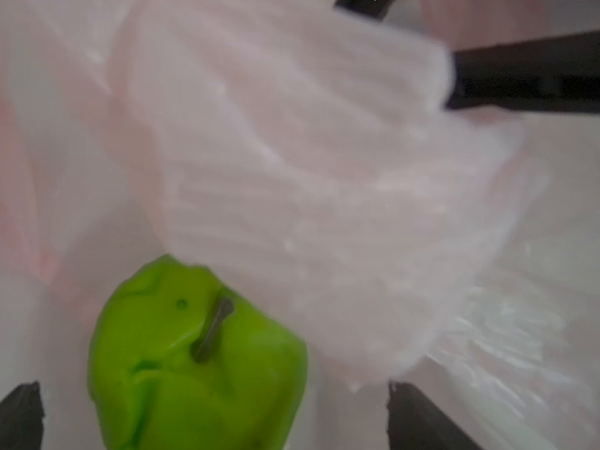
Question: Work out whether the surface at 20,445 or the surface at 84,312 is the more distant one.
Answer: The surface at 84,312.

Question: Estimate the distance from the camera to the surface at 92,419. I need it in centimeters. Roughly is fine.
Answer: ~15 centimetres.

Question: am i right that the surface at 96,426 is further from camera than the surface at 456,377
Answer yes or no.
Answer: No.

Question: At what distance from the camera does the surface at 423,419 appear in centimeters? Roughly is fine.
Answer: ~9 centimetres.

Question: Checking: how far is the surface at 59,333 from my camera right now in centimeters? Roughly is fine.
Answer: ~15 centimetres.

